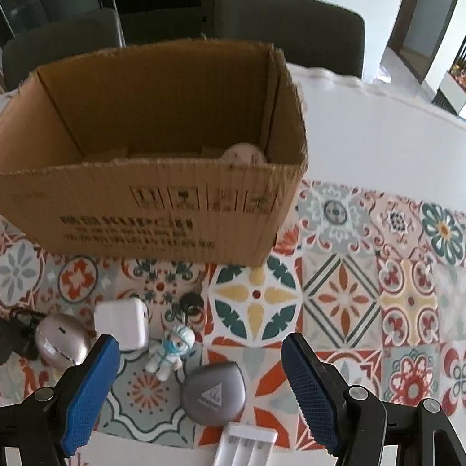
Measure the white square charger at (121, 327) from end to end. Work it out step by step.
Physical size ≈ 4.4 cm
Opposite edges: (120, 299), (122, 351)
Apparent size = √((122 - 120)² + (351 - 299)²) = 52 px
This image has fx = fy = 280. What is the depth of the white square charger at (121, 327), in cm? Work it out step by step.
Distance = focal length · physical size / apparent size = 280 · 4.4 / 52 = 23.7 cm
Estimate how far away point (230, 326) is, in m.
0.25
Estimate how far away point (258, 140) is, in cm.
27.3
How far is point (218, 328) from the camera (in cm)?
24.7
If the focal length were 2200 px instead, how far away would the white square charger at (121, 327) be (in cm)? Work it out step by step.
Distance = focal length · physical size / apparent size = 2200 · 4.4 / 52 = 186.2 cm
